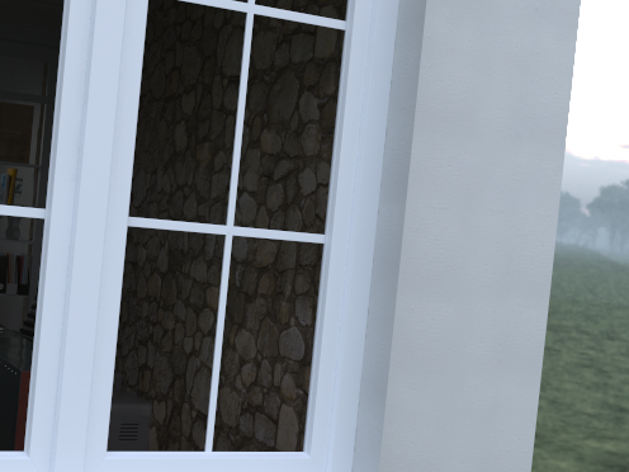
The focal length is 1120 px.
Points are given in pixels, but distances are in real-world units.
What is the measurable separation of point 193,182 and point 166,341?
0.88 metres

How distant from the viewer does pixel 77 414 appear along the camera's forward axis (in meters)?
2.57

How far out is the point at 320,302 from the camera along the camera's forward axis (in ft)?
9.49

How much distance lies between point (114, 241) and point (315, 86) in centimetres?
228

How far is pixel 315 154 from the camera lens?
470 centimetres

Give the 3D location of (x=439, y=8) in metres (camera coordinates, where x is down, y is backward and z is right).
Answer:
(-0.63, -3.14, 0.34)

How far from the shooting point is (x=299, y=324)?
4.68m

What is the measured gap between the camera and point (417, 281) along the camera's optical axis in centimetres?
316

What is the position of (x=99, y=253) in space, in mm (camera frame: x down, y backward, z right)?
(40, -2575, -498)

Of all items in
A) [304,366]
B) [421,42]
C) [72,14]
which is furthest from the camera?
[304,366]

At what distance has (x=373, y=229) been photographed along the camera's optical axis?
292cm

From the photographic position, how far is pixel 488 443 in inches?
130

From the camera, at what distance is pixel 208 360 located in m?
5.48

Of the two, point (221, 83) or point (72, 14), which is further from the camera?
point (221, 83)

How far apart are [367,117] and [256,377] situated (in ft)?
7.72

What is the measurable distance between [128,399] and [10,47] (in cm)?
313

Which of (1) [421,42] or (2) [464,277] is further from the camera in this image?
(2) [464,277]

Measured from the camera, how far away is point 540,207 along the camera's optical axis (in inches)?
132

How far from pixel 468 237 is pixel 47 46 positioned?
5.61 metres

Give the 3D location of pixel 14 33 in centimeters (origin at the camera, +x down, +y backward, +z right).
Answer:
(-146, -798, -216)

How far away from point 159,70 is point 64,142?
13.1 feet

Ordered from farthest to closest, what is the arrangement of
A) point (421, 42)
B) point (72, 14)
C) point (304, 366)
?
1. point (304, 366)
2. point (421, 42)
3. point (72, 14)

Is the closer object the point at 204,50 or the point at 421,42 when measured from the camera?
the point at 421,42
